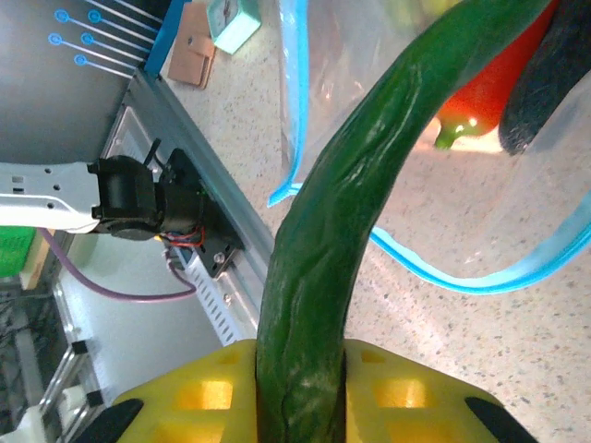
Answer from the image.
Which of the chili located at (489,92) or the long dark-green cucumber located at (352,203) would a wiper moving downward from the image's top border reach sooner? -> the chili
When rendering a z-buffer whose values increase with distance from the camera, which has the smaller value, the chili located at (489,92) or the long dark-green cucumber located at (352,203)? -> the long dark-green cucumber
Hooking the chili located at (489,92) and towing it rightward across the picture would take it which way, away from the centre or toward the centre? -> away from the centre
To push the chili located at (489,92) out of the shot without it ever being centred, should the camera turn left or right? -> left
